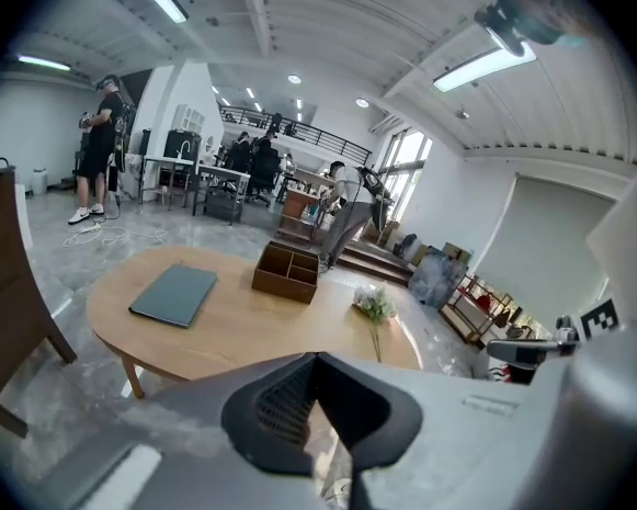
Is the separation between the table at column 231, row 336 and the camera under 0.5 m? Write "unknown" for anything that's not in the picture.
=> Yes.
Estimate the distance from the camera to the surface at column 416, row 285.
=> Approx. 2.36 m.
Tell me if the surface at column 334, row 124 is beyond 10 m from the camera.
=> No.
